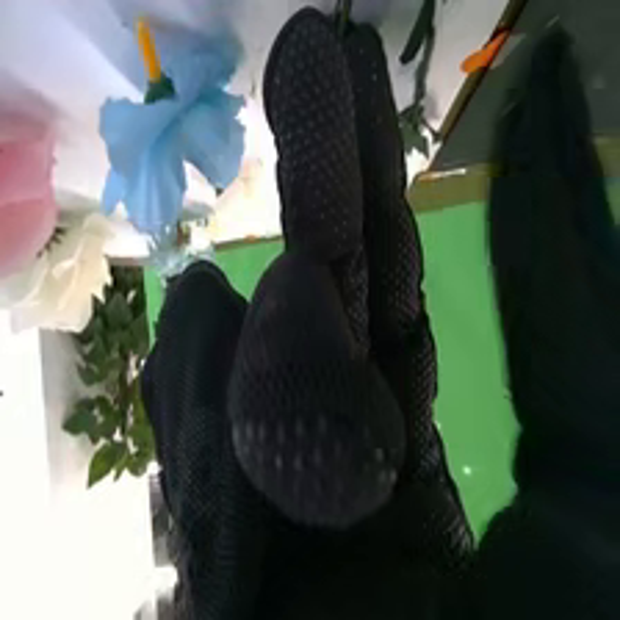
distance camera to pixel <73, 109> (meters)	0.11
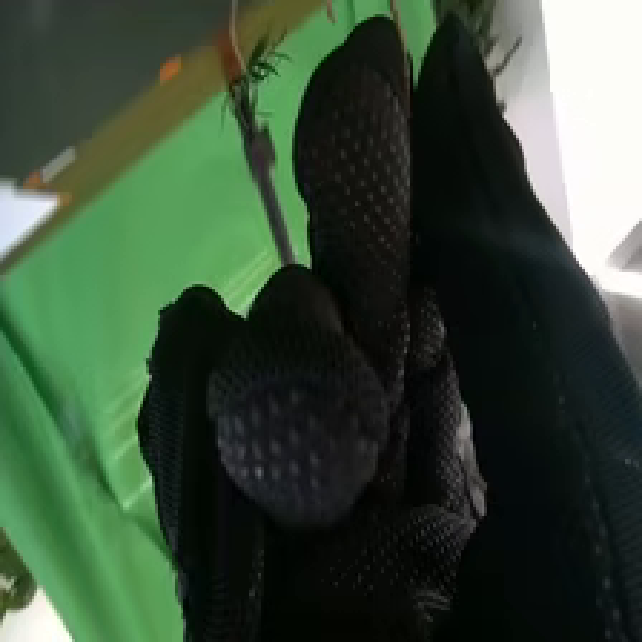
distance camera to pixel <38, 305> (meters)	1.08
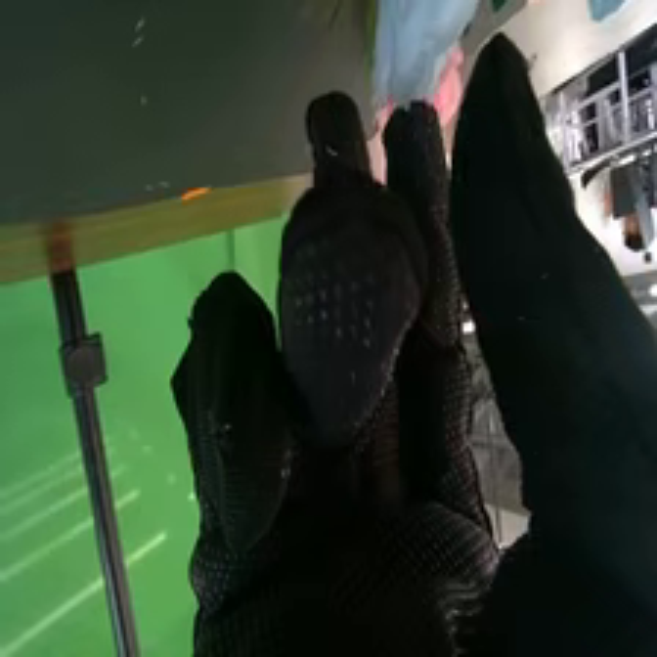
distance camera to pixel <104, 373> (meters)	0.35
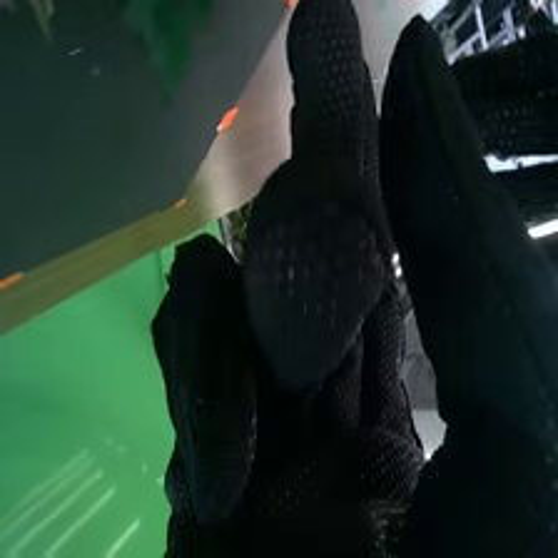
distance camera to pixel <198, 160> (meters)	0.25
